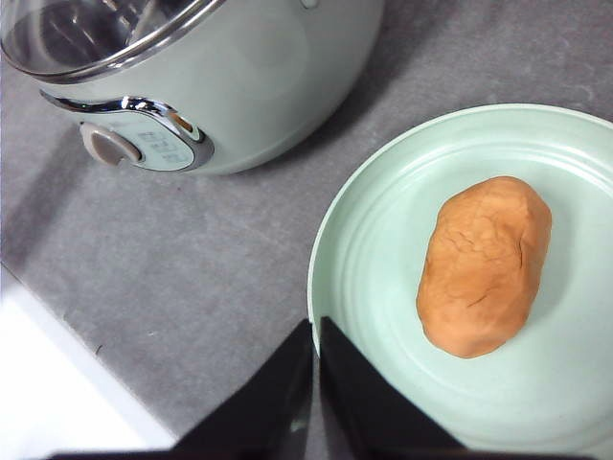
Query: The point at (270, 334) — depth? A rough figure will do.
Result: 29cm.
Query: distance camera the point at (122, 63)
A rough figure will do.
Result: 22cm.
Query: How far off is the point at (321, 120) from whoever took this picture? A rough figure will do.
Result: 30cm.
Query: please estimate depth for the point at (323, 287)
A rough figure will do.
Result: 26cm.
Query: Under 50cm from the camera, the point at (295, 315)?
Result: Yes.
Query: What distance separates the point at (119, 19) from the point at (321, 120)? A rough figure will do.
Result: 21cm.
